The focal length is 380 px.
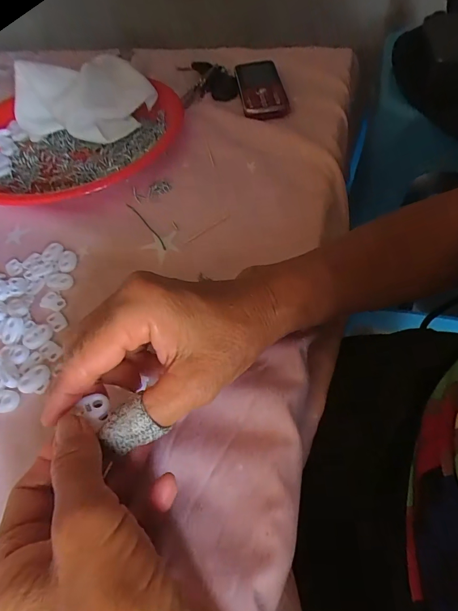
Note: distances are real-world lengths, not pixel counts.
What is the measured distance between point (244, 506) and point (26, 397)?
0.163 metres

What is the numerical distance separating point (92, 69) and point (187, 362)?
0.408 m

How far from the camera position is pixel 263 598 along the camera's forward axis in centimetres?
18.7

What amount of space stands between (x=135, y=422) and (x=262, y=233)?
0.680ft

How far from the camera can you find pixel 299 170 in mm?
382

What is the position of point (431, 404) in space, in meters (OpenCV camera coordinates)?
(0.123, 0.061, 0.232)

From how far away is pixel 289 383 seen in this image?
25.0 centimetres

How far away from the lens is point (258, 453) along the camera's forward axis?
0.741 feet

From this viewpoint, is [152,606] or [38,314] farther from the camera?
[38,314]

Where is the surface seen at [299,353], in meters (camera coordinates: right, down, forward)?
(0.047, 0.033, 0.258)

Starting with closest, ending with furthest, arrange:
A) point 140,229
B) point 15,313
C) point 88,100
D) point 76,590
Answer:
1. point 76,590
2. point 15,313
3. point 140,229
4. point 88,100

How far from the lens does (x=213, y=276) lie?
31.6cm

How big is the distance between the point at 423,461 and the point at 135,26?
873 mm

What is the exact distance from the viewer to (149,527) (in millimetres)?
210

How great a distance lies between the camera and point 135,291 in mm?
191

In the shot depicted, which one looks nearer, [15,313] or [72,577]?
[72,577]

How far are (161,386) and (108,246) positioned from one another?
0.188 m

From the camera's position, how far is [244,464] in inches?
8.73

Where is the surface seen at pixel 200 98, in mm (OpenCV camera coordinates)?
(-35, -256, 473)

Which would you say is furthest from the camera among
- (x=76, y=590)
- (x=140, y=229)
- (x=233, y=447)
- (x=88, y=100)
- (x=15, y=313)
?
(x=88, y=100)

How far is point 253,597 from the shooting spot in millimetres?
185

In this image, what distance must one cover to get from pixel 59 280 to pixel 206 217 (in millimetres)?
141

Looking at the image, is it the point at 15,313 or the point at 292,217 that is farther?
the point at 292,217
